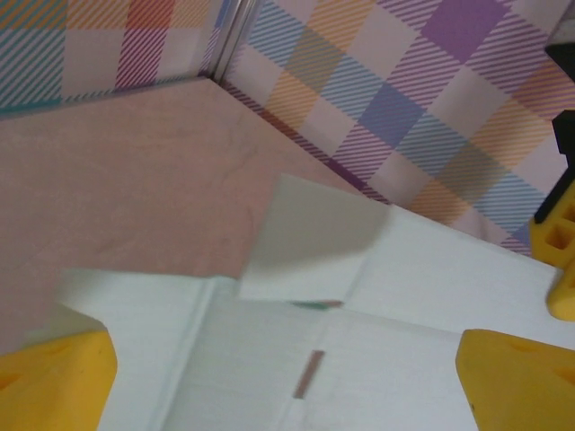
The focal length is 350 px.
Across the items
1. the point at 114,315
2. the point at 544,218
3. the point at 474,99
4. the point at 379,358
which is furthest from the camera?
the point at 474,99

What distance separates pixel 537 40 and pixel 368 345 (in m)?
0.602

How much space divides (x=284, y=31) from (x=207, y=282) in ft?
2.173

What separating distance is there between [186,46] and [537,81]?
1.864 ft

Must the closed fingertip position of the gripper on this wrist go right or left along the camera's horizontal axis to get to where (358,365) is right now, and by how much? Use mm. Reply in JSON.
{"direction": "right", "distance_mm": 27}

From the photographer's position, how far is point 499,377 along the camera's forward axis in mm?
77

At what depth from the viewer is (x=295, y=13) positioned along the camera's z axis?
633mm

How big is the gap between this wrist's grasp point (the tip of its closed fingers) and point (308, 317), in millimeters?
26

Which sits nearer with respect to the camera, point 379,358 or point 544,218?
point 379,358

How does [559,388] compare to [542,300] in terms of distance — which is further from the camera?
[542,300]

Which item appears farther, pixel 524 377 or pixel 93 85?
pixel 93 85

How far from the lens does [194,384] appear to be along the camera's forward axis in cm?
11.2

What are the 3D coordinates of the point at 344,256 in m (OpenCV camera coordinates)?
(0.019, 0.012, 0.110)

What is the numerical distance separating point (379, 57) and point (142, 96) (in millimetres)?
399

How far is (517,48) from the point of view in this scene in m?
0.529

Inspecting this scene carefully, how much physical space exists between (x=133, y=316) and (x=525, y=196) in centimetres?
69.2

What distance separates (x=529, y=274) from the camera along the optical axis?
139 millimetres

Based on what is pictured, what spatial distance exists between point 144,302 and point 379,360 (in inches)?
3.52

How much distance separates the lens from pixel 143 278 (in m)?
0.093

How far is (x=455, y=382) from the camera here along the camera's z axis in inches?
5.99

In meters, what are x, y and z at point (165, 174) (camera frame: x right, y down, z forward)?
(-0.141, -0.051, 0.426)

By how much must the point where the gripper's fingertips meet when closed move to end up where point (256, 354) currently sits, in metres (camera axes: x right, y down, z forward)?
(-0.009, 0.010, 0.023)

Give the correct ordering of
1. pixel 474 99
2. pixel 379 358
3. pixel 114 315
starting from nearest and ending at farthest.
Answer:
pixel 114 315, pixel 379 358, pixel 474 99

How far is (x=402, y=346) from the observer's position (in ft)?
0.440

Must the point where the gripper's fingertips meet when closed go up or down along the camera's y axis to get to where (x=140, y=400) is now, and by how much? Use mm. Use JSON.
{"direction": "down", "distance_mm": 20}

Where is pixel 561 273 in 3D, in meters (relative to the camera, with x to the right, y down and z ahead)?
(0.117, 0.024, 0.146)

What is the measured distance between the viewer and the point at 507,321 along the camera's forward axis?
0.146m
